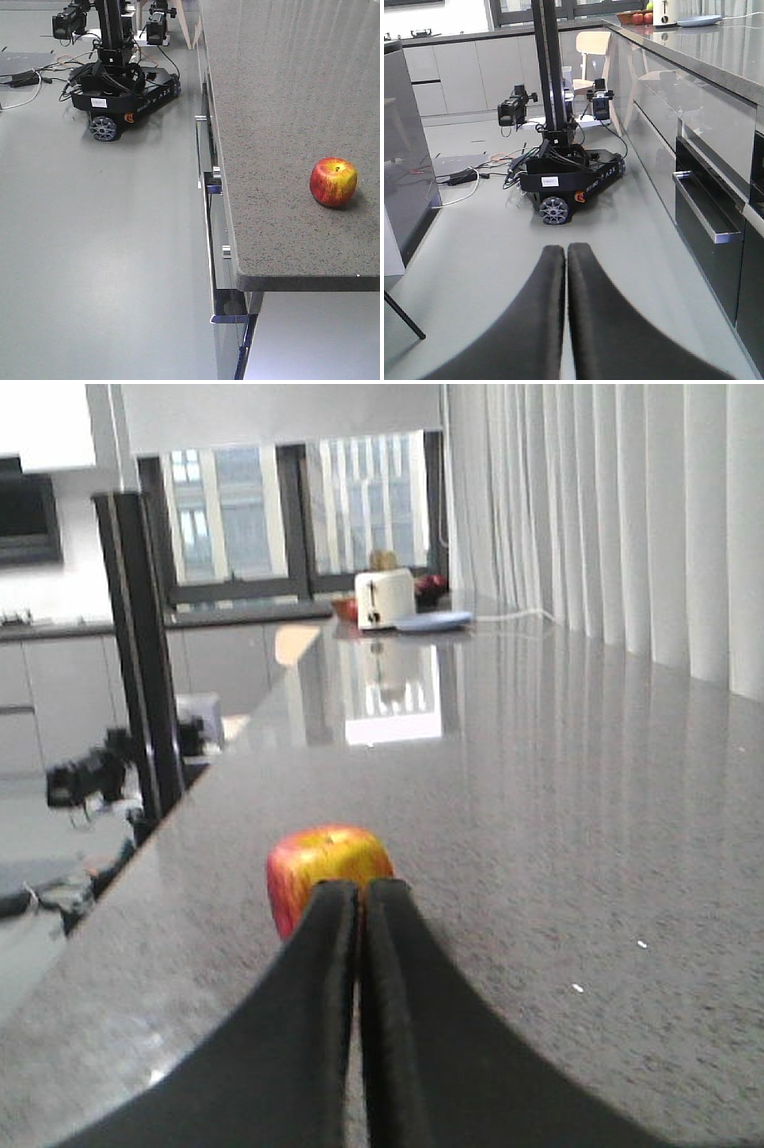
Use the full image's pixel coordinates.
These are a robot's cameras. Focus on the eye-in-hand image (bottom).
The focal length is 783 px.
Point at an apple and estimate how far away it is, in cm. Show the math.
Location: (326, 859)
Edges: (267, 898), (376, 836)
Span in the image = √((376 − 267)² + (898 − 836)²) = 125 px
Physical span ≈ 6.7 cm
Distance = focal length × physical span / span in the image = 783 × 6.7 / 125 = 42.0 cm
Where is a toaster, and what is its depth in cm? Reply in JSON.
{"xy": [386, 596], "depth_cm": 223.6}
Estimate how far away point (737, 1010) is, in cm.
34.9
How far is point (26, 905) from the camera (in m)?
2.721
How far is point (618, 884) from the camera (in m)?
0.487
